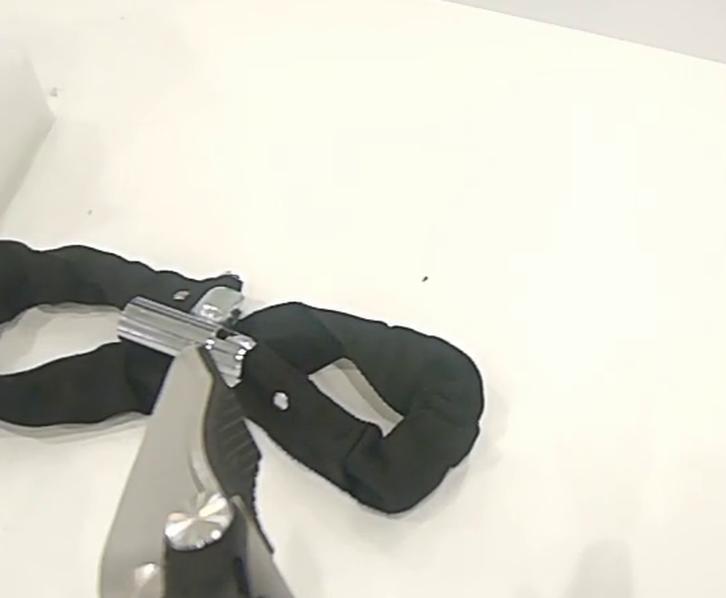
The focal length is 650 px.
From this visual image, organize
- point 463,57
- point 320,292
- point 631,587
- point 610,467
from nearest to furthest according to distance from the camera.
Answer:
point 631,587 < point 610,467 < point 320,292 < point 463,57

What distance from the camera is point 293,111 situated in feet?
1.341

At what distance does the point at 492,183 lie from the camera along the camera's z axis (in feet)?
1.206

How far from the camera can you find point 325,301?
324 millimetres

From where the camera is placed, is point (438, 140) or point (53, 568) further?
point (438, 140)

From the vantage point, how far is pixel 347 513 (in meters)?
0.262

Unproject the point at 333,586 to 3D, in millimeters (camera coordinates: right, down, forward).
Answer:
(-9, 107, 246)

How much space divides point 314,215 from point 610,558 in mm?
222

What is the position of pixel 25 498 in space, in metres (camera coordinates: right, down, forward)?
(-0.127, 0.076, 0.276)

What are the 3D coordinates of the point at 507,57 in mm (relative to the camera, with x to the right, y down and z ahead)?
(100, -165, 436)

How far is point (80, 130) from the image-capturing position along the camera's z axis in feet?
1.326

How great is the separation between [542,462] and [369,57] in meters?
0.293

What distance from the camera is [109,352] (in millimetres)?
286

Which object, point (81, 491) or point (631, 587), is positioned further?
point (81, 491)

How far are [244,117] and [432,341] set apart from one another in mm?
204

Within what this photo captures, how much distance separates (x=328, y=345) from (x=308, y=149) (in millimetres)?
149

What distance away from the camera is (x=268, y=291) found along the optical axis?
330mm

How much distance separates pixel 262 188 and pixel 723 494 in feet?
0.912

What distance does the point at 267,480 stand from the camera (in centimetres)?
27.3

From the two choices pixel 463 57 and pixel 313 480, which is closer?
pixel 313 480

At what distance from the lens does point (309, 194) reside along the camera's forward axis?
367 mm

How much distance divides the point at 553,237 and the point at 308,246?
12.9 centimetres

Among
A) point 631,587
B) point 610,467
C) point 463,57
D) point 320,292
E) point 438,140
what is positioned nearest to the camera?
point 631,587
